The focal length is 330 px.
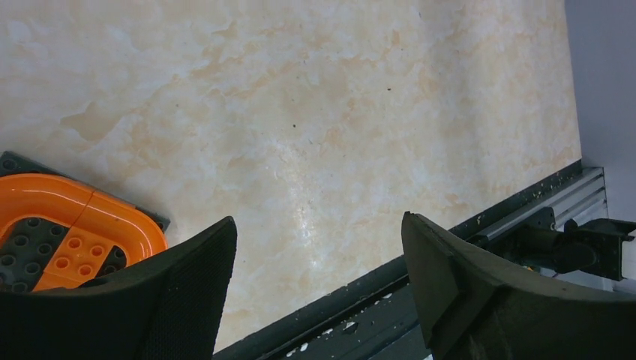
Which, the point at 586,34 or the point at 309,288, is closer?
the point at 309,288

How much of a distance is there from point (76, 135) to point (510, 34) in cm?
61.2

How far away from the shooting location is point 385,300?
0.42m

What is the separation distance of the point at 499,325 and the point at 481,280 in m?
0.01

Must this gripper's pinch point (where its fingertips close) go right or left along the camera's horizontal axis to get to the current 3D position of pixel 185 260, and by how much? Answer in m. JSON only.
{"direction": "left", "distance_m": 0.038}

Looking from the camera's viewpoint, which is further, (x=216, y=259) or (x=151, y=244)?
(x=151, y=244)

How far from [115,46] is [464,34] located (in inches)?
17.71

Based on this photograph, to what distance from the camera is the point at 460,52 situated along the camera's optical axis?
475mm

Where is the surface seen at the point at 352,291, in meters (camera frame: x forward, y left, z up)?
(0.404, -0.037, -0.139)

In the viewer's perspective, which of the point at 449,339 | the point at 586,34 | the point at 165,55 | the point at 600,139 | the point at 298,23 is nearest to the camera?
the point at 449,339

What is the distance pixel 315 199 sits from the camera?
37.2 cm

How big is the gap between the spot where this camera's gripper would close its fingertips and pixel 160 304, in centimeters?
8.3

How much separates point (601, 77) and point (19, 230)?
90.0 cm

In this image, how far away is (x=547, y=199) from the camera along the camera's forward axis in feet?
1.96

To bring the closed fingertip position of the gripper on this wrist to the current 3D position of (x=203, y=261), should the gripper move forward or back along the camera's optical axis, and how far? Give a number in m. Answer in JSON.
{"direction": "back", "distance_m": 0.047}

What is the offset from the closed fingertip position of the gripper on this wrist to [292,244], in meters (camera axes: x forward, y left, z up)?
(0.211, 0.035, -0.053)

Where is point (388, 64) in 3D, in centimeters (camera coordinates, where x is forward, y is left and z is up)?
(41.4, -8.4, 14.8)

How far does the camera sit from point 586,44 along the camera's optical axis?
62.1 centimetres

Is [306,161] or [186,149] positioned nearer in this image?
[186,149]

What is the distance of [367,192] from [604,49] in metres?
0.59

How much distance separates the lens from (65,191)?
0.800 feet

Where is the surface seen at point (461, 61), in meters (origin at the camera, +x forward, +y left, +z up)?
(0.477, -0.205, 0.176)

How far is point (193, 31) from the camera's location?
0.30m

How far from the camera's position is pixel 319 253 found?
1.236 ft

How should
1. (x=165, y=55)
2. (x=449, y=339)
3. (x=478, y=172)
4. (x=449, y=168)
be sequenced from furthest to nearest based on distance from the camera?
(x=478, y=172), (x=449, y=168), (x=165, y=55), (x=449, y=339)

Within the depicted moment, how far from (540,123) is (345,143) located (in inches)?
16.35

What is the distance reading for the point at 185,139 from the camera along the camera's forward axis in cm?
30.5
